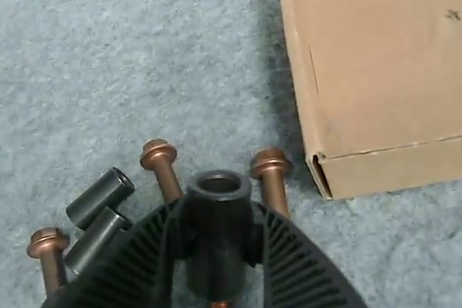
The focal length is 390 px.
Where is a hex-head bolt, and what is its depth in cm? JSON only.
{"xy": [48, 242], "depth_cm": 20.9}
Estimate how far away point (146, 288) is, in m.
0.088
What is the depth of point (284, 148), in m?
0.203
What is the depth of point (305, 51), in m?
0.195
